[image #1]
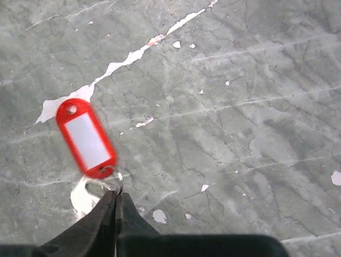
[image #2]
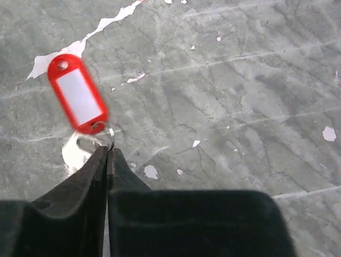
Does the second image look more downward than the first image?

Yes

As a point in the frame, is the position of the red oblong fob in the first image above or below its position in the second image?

Below

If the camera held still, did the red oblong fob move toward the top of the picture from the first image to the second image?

Yes

